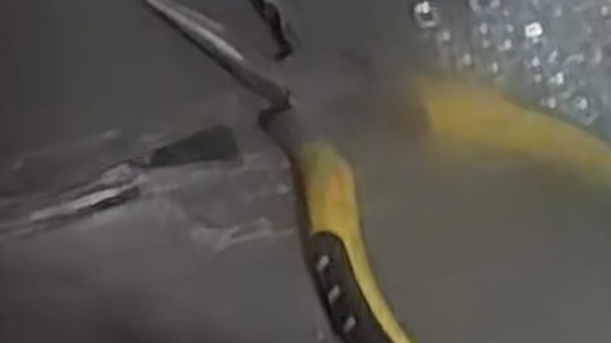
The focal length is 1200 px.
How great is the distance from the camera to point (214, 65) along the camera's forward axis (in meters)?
0.34

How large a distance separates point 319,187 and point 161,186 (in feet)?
0.15

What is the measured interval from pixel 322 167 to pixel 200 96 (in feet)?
0.16

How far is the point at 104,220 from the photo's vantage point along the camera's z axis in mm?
309

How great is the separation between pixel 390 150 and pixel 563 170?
0.04 m

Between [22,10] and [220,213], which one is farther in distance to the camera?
[22,10]

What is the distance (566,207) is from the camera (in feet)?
1.01

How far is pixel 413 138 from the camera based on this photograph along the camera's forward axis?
0.31 meters

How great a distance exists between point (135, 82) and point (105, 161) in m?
0.03

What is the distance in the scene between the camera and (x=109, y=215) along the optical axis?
31.0 cm

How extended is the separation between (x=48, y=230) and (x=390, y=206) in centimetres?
8.8

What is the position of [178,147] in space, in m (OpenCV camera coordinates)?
(-0.034, -0.006, 0.324)

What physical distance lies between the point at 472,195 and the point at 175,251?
7.8 centimetres

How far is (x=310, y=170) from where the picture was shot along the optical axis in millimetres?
302

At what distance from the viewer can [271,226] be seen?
308 millimetres

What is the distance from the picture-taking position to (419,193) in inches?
12.23

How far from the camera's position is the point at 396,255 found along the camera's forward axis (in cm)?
31.0

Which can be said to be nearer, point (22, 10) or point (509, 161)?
point (509, 161)

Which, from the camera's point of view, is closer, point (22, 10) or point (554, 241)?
point (554, 241)

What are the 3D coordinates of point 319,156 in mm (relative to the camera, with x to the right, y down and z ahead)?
(3, -4, 302)

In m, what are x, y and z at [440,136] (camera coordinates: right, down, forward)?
(0.035, -0.009, 0.312)
